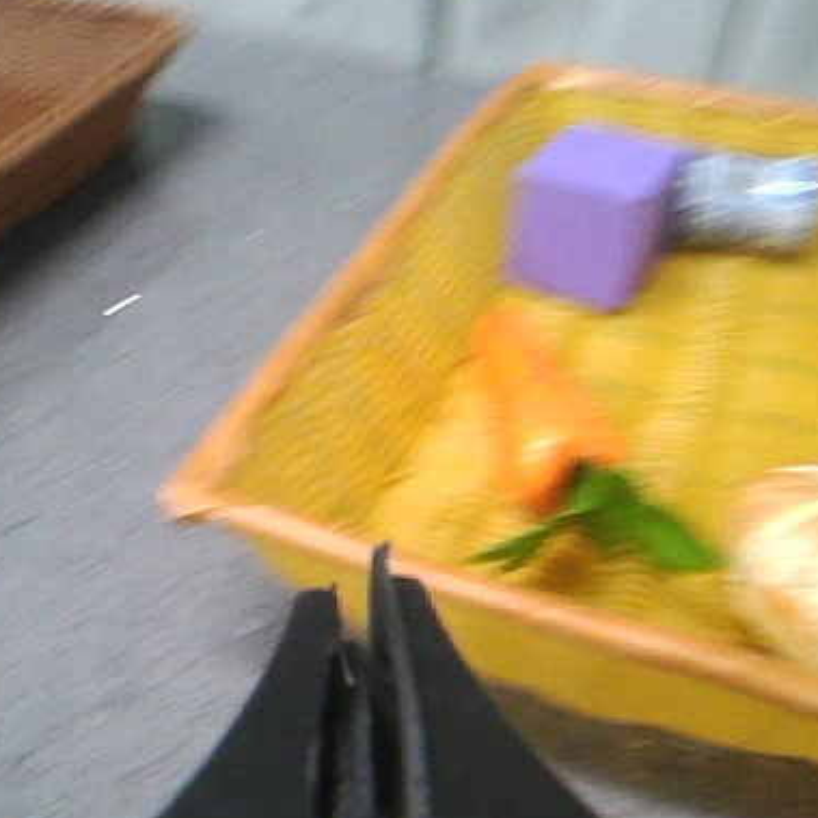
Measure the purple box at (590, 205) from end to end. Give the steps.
Real span ≈ 8.4 cm
Edge pixels: (561, 294), (616, 130)
Span in the image = √((616 - 561)² + (294 - 130)²) = 173 px
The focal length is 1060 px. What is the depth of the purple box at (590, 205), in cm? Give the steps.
Depth = focal length × real span / span in the image = 1060 × 8.4 / 173 = 51.5 cm
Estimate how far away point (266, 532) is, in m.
0.29
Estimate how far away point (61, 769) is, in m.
0.33
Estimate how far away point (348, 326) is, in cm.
41.5
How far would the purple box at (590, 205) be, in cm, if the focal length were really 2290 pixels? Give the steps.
Depth = focal length × real span / span in the image = 2290 × 8.4 / 173 = 111.2 cm
